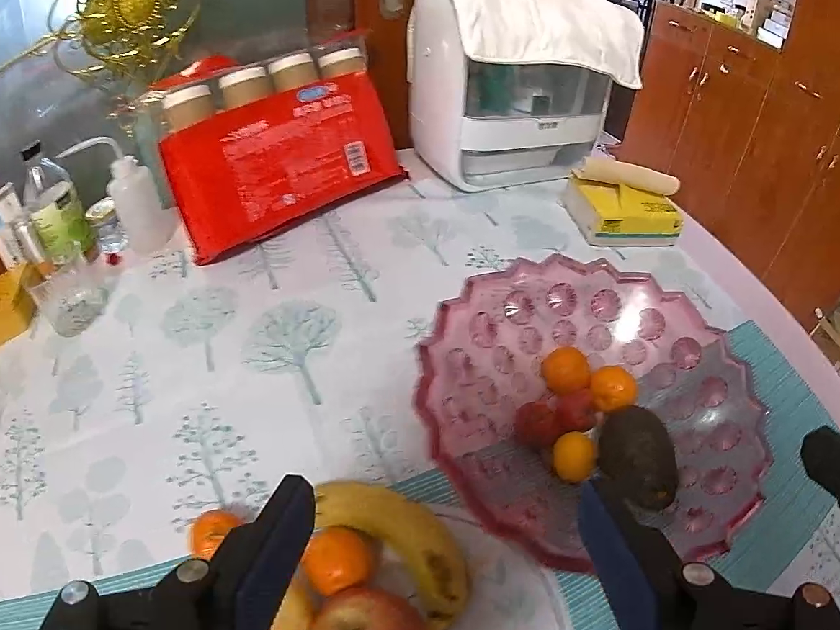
Seen from in front of a backlit sign showing this photo, does the banana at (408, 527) appear to the left or right of the small orange at (565, 367)?
left

Would pushing the small orange at (565, 367) to the left, as seen from the camera, move it toward the banana?
yes

In a horizontally flipped print of this photo, which half, right or left, should you tell a friend to check for the red bag at (269, 163)?
right

Counting pixel rows from the top of the image, which of the banana or the small orange at (565, 367) has the lower row index?
the small orange

For the sentence 'the red bag at (269, 163) is ___ than the small orange at (565, 367)', which word would give a wrong statement, smaller or bigger?
smaller

Is the small orange at (565, 367) more likely than the red bag at (269, 163) to fit entirely within the robot hand?
yes

